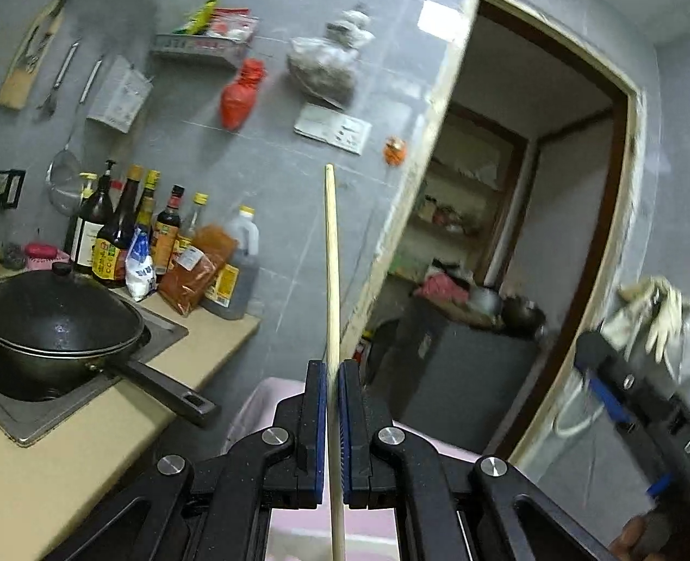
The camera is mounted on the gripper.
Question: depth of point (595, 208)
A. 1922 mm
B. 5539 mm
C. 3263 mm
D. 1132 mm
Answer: D

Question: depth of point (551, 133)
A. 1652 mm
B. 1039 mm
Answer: A

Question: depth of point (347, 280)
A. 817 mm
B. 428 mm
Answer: A

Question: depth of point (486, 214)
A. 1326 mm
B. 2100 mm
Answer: B

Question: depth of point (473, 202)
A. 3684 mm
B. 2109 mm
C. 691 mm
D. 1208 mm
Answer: B

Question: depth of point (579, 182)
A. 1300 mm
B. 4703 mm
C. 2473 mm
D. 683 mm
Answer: A

